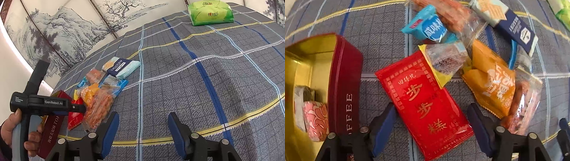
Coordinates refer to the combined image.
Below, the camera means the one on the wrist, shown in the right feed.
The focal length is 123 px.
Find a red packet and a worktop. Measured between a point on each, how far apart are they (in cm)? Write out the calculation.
Red packet: pixel (424, 107), depth ≈ 11.0 cm
Worktop: pixel (386, 33), depth ≈ 14.1 cm
Difference across the image ≈ 9.6 cm
Depth difference = 14.1 − 11.0 = 3.1 cm
Distance = √(difference across the image² + depth difference²) = √(9.6² + 3.1²) = 10.1 cm
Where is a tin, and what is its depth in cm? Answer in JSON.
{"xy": [342, 77], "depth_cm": 9.1}
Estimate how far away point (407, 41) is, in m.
0.14
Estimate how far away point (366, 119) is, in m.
0.12
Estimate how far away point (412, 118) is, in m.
0.11
